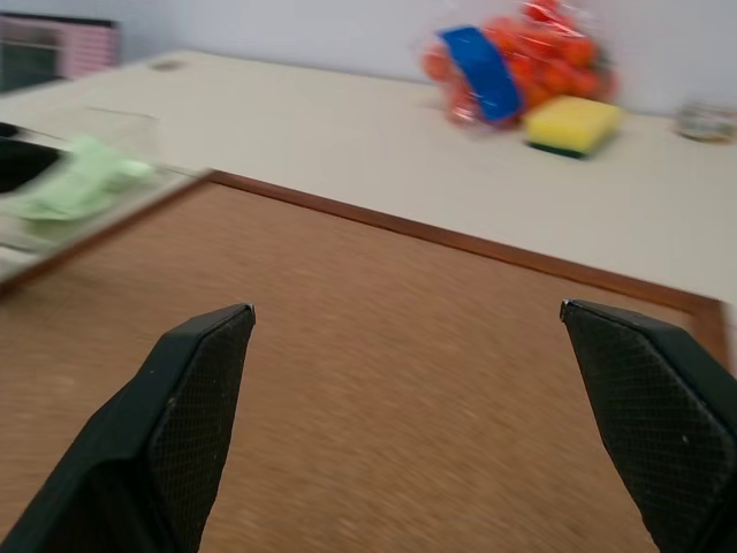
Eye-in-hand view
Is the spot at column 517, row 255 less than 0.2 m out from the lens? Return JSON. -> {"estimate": false}
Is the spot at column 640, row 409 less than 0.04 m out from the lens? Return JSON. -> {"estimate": false}
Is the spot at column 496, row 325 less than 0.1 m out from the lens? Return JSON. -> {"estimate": false}
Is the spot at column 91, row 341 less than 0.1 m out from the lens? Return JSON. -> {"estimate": false}
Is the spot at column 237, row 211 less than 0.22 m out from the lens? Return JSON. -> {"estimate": false}
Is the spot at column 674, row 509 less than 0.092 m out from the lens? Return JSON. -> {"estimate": true}
